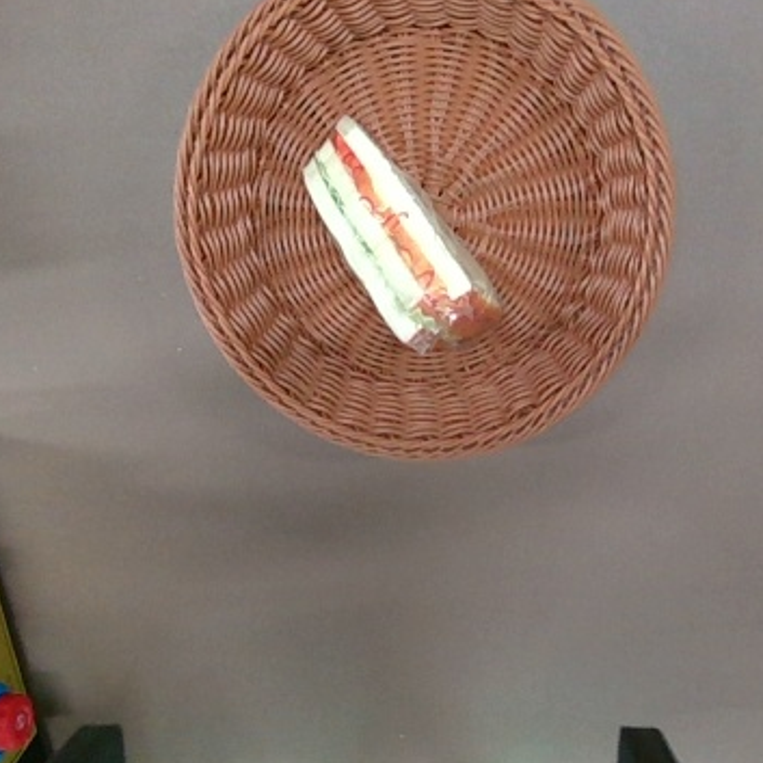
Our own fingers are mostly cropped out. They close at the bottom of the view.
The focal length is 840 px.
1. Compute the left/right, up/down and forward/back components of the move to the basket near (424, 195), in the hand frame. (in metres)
0.005 right / 0.157 up / 0.356 forward
